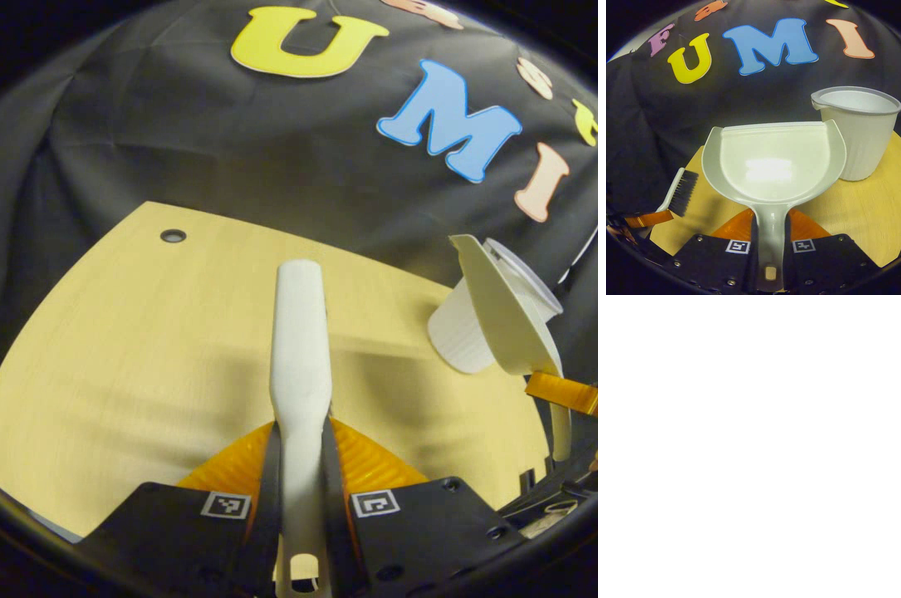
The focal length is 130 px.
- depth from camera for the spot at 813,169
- 14.8 centimetres
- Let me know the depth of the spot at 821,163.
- 14.8 centimetres
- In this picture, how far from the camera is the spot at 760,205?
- 11.8 centimetres
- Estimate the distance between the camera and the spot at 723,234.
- 8.2 centimetres
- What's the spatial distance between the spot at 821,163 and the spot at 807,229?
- 9.5 centimetres
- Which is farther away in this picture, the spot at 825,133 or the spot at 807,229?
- The spot at 825,133
